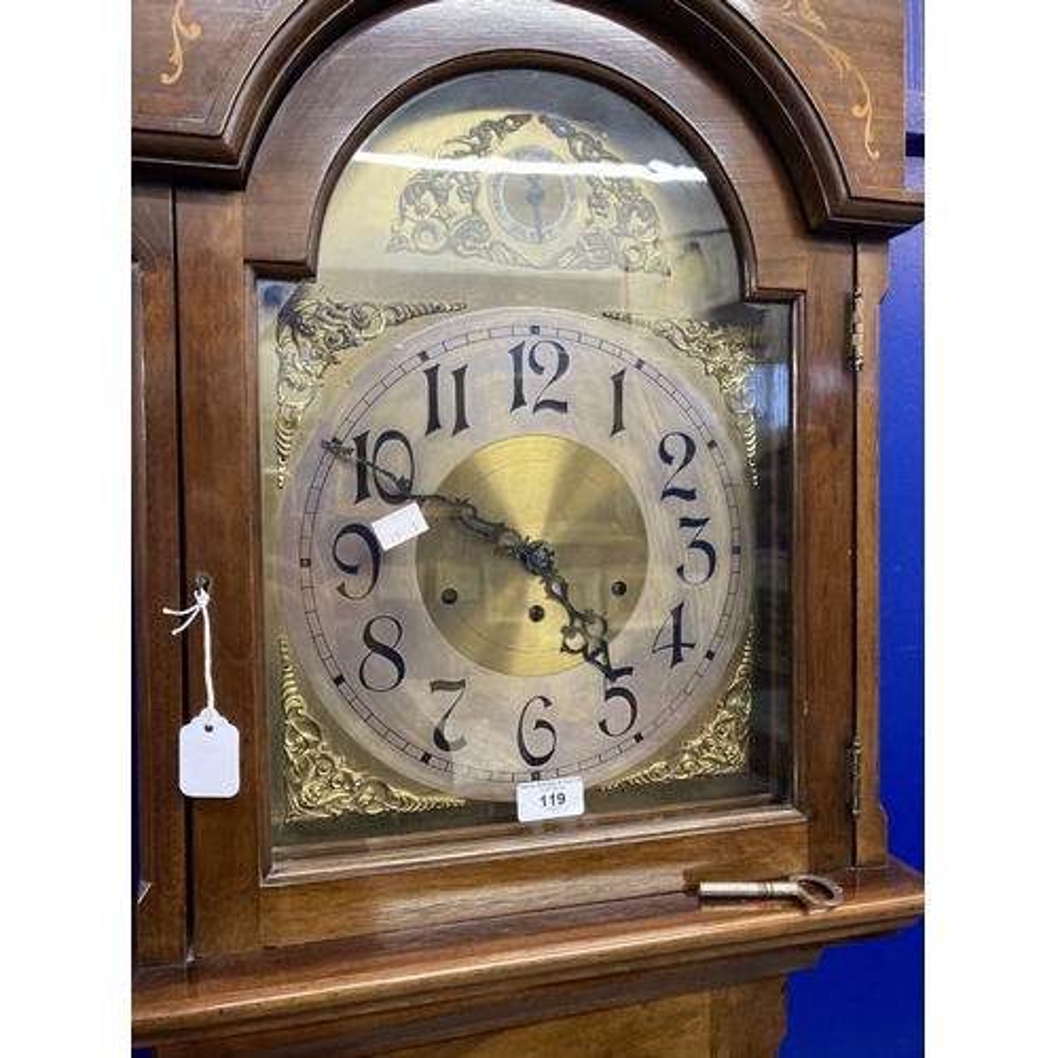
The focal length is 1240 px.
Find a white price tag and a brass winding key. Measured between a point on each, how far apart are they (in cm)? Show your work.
White price tag: at (208, 758), depth ≈ 66.3 cm
Brass winding key: at (781, 889), depth ≈ 72.3 cm
Offset across the image ≈ 33.0 cm
Depth offset = 72.3 − 66.3 = 6.0 cm
Distance = √(offset across the image² + depth offset²) = √(33.0² + 6.0²) = 33.5 cm
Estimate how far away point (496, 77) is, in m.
0.716
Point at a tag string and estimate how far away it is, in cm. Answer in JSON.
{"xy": [206, 640], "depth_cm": 66.0}
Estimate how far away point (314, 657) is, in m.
0.699
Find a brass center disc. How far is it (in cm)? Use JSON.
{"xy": [534, 511], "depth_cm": 72.6}
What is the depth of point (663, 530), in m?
0.750
